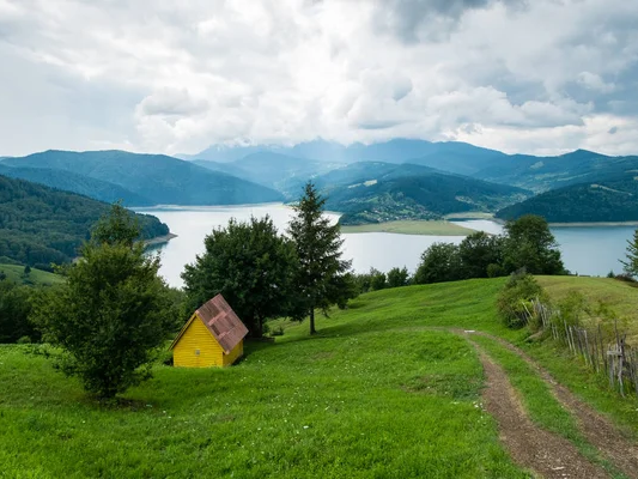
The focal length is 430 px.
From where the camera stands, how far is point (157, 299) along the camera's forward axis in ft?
58.5

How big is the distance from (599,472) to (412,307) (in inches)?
1608

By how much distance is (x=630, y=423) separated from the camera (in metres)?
14.0

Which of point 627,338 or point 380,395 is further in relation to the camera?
point 627,338

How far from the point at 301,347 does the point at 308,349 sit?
1.09m

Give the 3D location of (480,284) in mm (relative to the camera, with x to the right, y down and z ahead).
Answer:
(21275, 5959, 57194)

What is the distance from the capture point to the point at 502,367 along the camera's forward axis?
21.7 metres

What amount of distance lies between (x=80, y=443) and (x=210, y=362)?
22.7m

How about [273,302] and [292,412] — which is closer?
[292,412]

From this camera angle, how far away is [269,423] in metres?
13.2

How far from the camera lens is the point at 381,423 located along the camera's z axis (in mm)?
12688

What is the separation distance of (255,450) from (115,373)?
27.1ft

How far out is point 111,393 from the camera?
17104 millimetres

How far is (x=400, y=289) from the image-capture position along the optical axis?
71034mm

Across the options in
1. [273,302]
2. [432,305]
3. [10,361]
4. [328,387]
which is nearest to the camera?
[328,387]

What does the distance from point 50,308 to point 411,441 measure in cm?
1404

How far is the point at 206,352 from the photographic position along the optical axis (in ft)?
110

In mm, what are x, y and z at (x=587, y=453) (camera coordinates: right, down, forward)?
(7282, 5819, 11882)

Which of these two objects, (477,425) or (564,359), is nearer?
(477,425)

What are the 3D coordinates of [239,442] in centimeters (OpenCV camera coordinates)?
(-221, 566, 1186)

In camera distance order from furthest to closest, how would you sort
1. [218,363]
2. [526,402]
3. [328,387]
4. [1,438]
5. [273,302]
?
[273,302] > [218,363] > [328,387] > [526,402] > [1,438]

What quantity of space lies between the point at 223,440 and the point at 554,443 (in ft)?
30.9

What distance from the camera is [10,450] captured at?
940 centimetres
